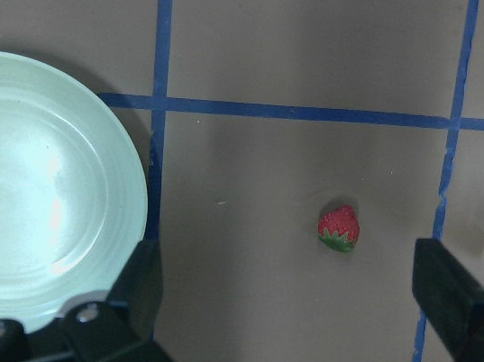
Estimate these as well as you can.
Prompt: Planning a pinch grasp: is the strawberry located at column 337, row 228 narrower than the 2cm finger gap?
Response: no

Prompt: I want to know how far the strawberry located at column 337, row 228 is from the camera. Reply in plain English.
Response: From the lens, the strawberry located at column 337, row 228 is about 12.5in away.

